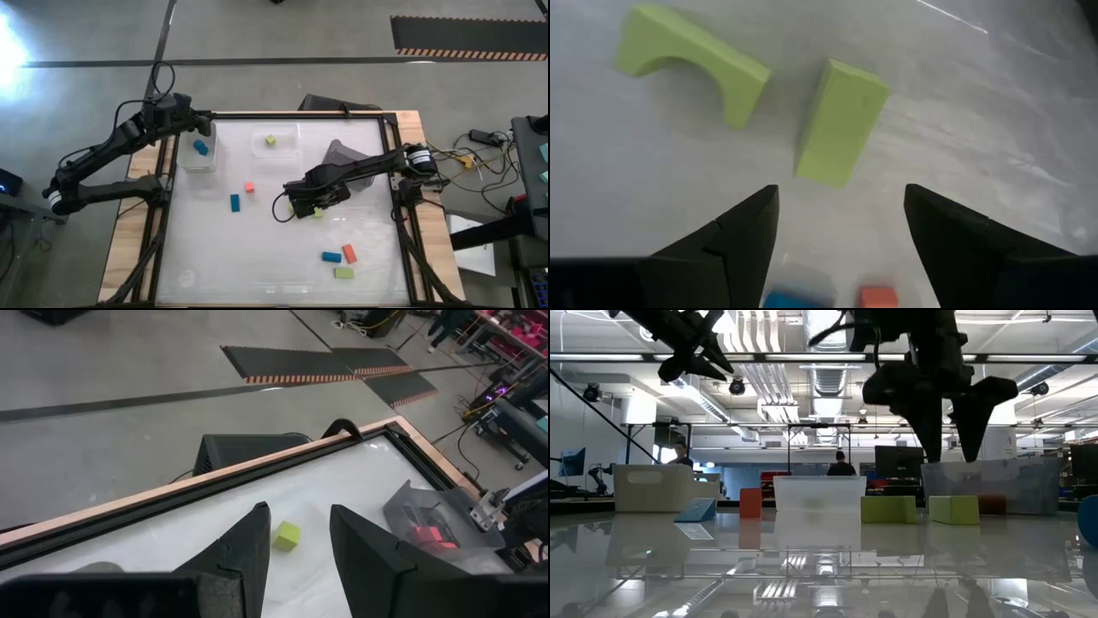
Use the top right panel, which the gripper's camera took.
1. Let me know the depth of the green arch located at <692, 58>.
0.122 metres
2. Okay, the yellow-green brick located at <840, 121> versus the point at <586, 204>: which one's closer to the camera?
The yellow-green brick located at <840, 121>
3. What's the distance to the point at <818, 225> from the camera position?
0.205 metres
